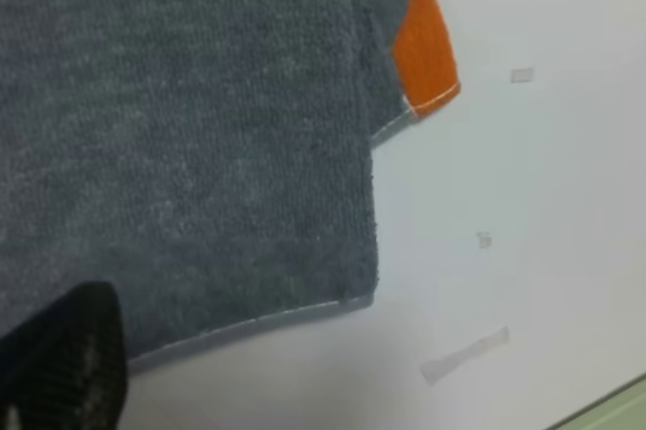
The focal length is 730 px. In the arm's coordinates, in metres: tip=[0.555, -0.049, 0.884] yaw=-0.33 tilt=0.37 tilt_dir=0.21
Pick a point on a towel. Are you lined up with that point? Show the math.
Towel: pixel (185, 93)
Going straight down, the gripper lands at: (246, 149)
Offset right in the image ≈ -0.019 m
Offset up in the image ≈ 0.020 m
Image right, in the arm's axes = (cos(yaw), sin(yaw)) = (cos(-0.33), sin(-0.33)) = (0.946, -0.324)
Image up, in the arm's axes = (-sin(yaw), cos(yaw)) = (0.324, 0.946)
Move = offset right * image right + offset up * image up = -0.019 * (0.946, -0.324) + 0.020 * (0.324, 0.946) = (-0.011, 0.025) m
Target = tip + move = (0.555, -0.049) + (-0.011, 0.025) = (0.544, -0.024) m
Distance to move = sqrt((-0.011)^2 + 0.025^2) = 0.027 m
Lined up (within 0.02 m)? 0.027 >= 0.02, so no
